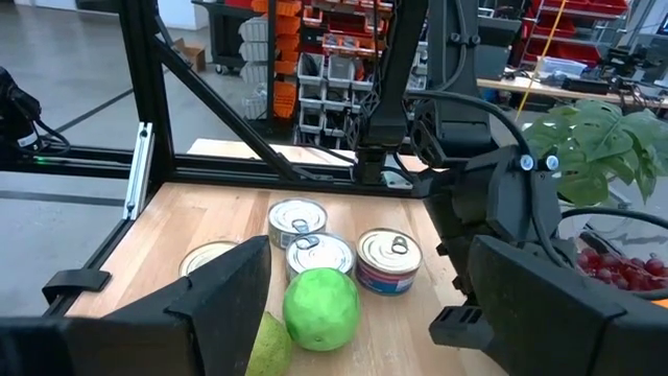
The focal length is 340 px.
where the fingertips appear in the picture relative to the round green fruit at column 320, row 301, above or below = above
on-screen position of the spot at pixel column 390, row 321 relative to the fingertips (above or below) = below
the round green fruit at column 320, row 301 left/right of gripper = left
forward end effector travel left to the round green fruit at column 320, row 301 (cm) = 16
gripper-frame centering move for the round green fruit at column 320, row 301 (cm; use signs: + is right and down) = (-2, 15)
